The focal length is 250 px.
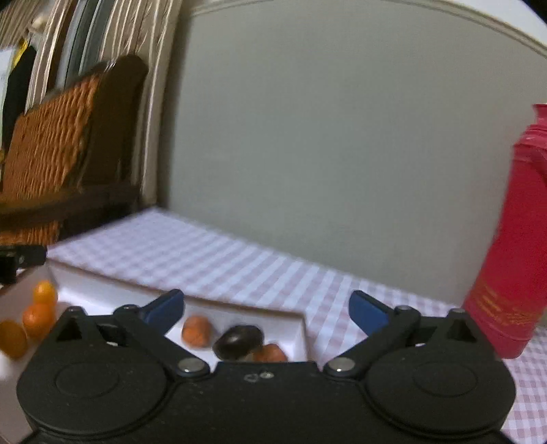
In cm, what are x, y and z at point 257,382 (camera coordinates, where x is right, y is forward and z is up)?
(-0.2, 5.2, -3.5)

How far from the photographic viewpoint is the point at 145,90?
51.6 cm

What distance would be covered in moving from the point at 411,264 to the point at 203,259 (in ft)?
1.201

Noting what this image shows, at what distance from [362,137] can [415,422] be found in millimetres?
437

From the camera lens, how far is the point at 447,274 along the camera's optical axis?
379 mm

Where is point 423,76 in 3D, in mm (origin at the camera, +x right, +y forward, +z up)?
(266, 317, 265)

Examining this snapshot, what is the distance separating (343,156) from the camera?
421 millimetres

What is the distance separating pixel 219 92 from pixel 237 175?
19.5 cm

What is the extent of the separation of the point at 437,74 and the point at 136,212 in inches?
28.89

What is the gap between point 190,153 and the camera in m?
0.570

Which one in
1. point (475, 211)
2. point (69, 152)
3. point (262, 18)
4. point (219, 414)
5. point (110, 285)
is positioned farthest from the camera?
point (69, 152)

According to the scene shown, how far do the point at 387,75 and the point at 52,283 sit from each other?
1.978ft

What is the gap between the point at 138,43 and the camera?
0.482 meters

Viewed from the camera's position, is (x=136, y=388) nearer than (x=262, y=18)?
Yes

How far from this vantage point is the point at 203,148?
549 mm

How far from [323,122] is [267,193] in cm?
17.8

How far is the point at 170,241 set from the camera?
450mm

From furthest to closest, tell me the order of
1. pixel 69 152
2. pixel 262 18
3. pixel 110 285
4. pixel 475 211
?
pixel 69 152 → pixel 262 18 → pixel 475 211 → pixel 110 285

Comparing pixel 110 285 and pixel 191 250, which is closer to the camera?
pixel 110 285

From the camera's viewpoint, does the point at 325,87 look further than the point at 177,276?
Yes

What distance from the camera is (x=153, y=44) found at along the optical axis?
0.475 meters

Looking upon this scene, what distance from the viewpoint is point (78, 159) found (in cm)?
45.5

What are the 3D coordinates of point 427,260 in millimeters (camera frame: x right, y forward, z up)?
(287, 392, -52)
